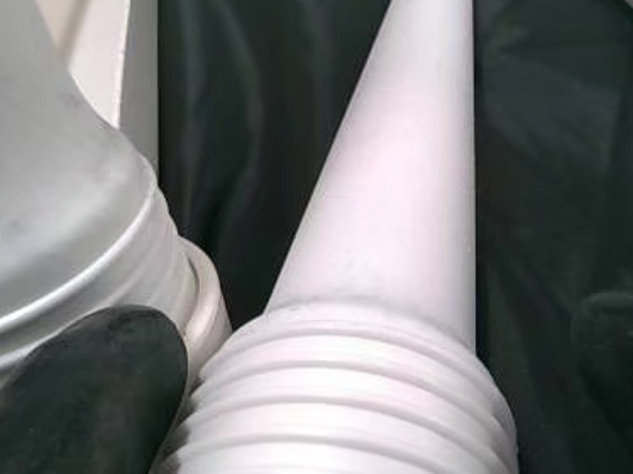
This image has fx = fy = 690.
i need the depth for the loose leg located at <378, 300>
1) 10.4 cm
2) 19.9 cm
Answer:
1
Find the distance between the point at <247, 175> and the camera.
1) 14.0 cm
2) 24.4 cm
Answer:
2
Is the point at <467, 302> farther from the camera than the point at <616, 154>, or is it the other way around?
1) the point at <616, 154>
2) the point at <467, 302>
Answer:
1
